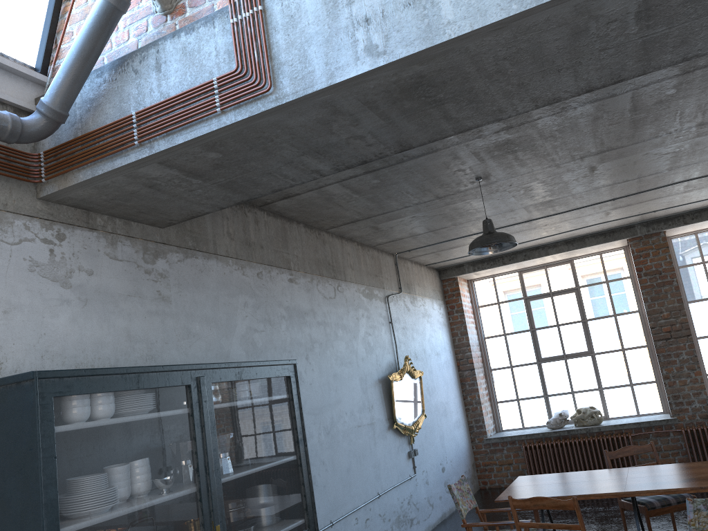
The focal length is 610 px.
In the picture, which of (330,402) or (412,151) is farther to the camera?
(330,402)

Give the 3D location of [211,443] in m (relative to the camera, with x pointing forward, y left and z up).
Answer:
(3.85, 0.89, -1.12)

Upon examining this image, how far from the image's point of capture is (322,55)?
2.99m

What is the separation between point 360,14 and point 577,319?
9200mm

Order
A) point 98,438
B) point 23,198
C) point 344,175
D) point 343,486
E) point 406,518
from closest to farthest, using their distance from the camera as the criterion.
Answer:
point 98,438
point 23,198
point 344,175
point 343,486
point 406,518

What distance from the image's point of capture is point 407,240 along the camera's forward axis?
8593 mm

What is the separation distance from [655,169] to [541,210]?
1502mm

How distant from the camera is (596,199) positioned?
7.90 meters

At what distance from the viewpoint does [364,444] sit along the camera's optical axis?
704cm

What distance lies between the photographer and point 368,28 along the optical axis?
9.50 ft

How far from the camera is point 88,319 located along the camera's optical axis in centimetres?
394

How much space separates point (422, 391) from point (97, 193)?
6071 millimetres

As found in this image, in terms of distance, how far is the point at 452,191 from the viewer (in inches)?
260

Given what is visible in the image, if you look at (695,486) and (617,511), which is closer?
(695,486)

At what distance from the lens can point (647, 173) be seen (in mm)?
7085

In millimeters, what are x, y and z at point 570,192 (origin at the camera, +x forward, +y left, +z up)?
(7378, -2608, 878)

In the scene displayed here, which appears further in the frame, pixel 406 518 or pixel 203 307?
pixel 406 518

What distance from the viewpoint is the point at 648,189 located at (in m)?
7.78

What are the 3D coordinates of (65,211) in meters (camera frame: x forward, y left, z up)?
(3.96, 1.86, 0.35)

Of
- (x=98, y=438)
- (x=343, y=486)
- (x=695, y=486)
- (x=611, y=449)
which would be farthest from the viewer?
(x=611, y=449)

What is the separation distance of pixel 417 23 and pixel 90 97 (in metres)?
2.07

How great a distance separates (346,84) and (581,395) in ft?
30.6

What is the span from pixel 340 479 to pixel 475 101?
440 cm
